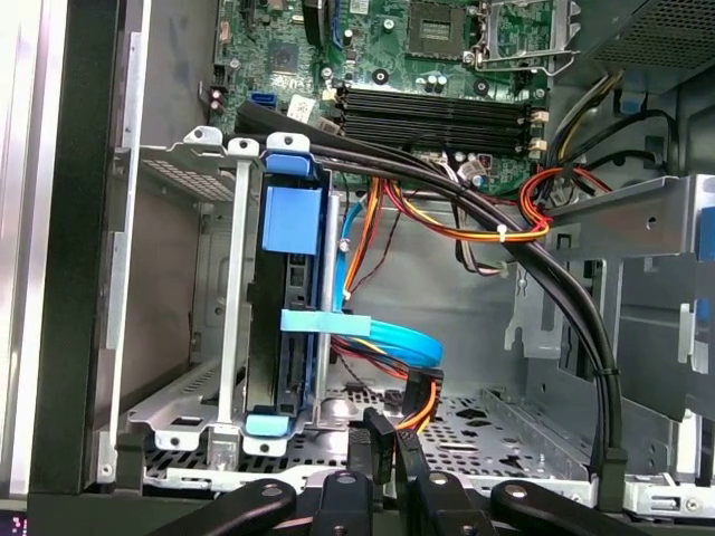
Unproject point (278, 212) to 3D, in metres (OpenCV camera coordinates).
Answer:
(-0.032, -0.024, 0.177)

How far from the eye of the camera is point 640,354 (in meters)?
0.207

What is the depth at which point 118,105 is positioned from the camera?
0.535 feet

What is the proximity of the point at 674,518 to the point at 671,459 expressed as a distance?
23 mm

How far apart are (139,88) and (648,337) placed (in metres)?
0.242

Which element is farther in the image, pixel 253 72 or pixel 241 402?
pixel 253 72

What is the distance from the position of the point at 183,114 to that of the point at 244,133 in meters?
0.037

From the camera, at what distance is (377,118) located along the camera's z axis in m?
0.313

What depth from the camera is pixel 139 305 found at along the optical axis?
22.8cm

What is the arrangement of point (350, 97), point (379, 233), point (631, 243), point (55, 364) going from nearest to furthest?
point (55, 364) → point (631, 243) → point (350, 97) → point (379, 233)

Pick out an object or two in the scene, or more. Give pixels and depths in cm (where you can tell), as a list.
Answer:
- silver cage (228, 335): 18.0 cm
- flat light-blue data cable (392, 335)
- disk (266, 346): 18.0 cm

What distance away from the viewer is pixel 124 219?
16.6cm

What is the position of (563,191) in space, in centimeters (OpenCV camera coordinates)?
(15.4, -6.1, 32.9)

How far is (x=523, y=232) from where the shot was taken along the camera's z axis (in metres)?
0.238

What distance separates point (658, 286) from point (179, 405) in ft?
0.741

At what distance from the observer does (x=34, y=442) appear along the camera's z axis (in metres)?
0.157

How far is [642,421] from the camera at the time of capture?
20.0cm

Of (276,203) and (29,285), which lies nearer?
(276,203)
